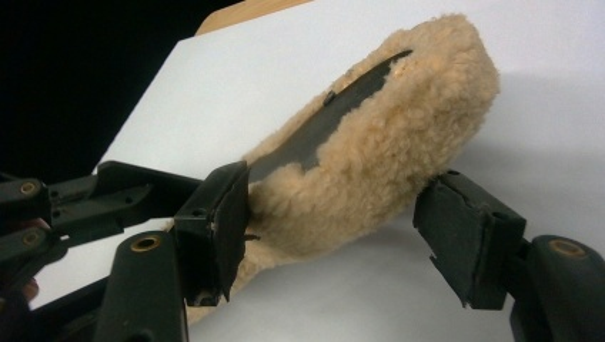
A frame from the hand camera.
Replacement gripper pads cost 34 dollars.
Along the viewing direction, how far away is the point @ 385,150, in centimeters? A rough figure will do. 9 centimetres.
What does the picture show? A black gripper is positioned around a fluffy beige item with a dark strip, which rests on a white surface.
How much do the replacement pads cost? The replacement pads cost 34 dollars.
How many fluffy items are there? There is one fluffy item.
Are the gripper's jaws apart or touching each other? Apart
